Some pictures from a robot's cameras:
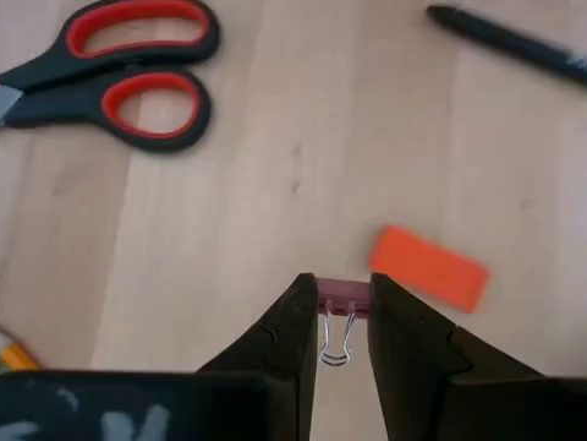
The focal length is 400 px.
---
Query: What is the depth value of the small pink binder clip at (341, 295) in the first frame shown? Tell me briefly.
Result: 10.3 cm, roughly.
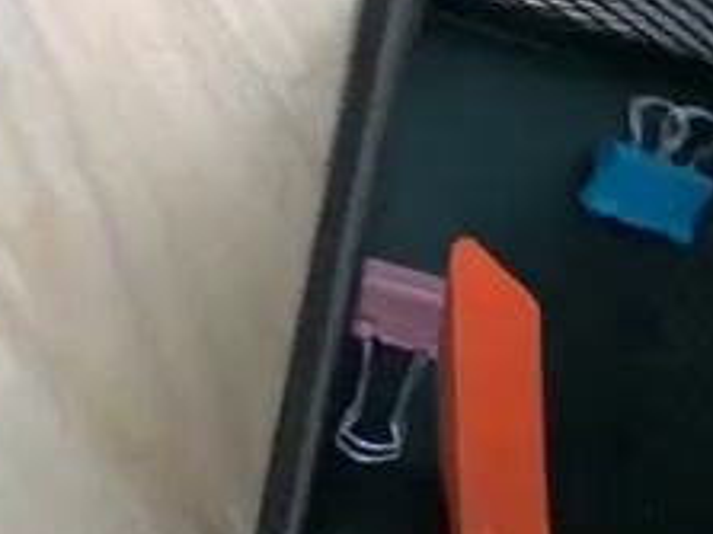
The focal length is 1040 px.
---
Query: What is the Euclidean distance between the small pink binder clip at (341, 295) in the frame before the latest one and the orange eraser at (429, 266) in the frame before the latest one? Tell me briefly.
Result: About 7.5 cm.
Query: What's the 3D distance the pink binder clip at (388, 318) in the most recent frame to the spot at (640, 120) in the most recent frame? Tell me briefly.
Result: Estimated: 4.5 cm.
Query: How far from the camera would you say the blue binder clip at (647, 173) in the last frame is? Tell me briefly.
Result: 14.0 cm, roughly.
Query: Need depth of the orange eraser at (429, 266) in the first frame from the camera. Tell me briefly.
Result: I'd say 16.4 cm.
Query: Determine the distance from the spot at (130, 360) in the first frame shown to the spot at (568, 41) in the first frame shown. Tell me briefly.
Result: 24.4 cm or so.
